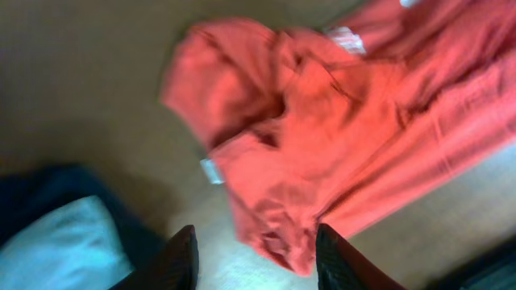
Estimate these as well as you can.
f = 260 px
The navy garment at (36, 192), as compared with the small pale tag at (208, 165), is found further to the left in the image.
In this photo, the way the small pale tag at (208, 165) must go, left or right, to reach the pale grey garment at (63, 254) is left.
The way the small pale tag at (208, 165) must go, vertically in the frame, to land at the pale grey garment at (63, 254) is down.
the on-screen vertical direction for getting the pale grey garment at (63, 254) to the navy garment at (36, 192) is up
